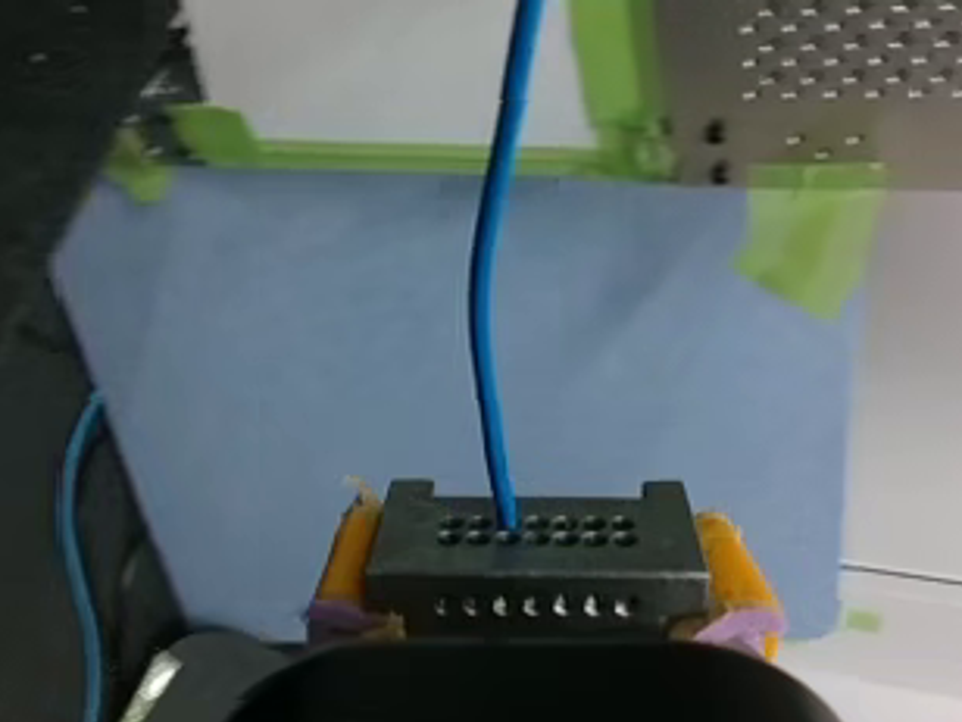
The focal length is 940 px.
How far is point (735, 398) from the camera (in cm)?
75.8
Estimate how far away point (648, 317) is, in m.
0.733
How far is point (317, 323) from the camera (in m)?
0.776
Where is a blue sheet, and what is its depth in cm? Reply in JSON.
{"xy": [267, 292], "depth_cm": 76.8}
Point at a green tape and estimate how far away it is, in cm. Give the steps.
Location: (813, 201)
Edge pixels: (799, 304), (820, 168)
Size in the image = √((820 - 799)² + (304 - 168)²) = 138 px
Actual size ≈ 7.7 cm
Distance from the camera = focal length × actual size / size in the image = 940 × 7.7 / 138 = 52.4 cm
